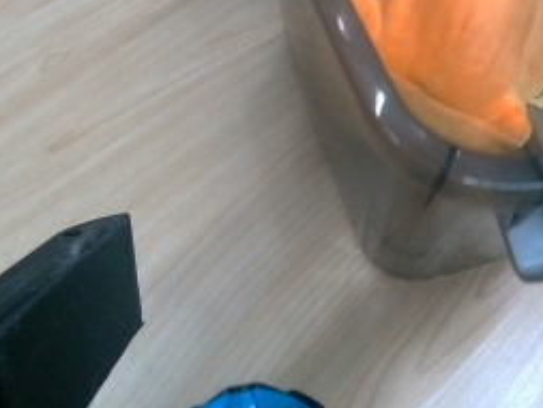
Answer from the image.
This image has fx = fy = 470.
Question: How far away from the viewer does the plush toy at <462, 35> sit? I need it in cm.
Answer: Around 17.4 cm

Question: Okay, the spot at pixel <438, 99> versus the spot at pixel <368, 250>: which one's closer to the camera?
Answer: The spot at pixel <438, 99>

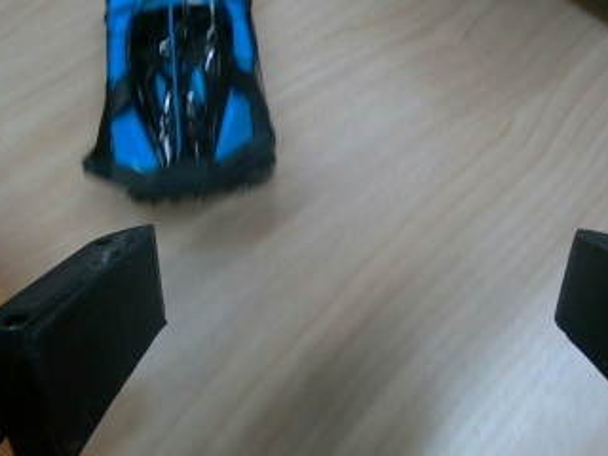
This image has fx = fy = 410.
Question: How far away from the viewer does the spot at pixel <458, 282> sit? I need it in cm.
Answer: Around 15.8 cm

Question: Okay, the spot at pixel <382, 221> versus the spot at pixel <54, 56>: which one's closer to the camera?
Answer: The spot at pixel <382, 221>

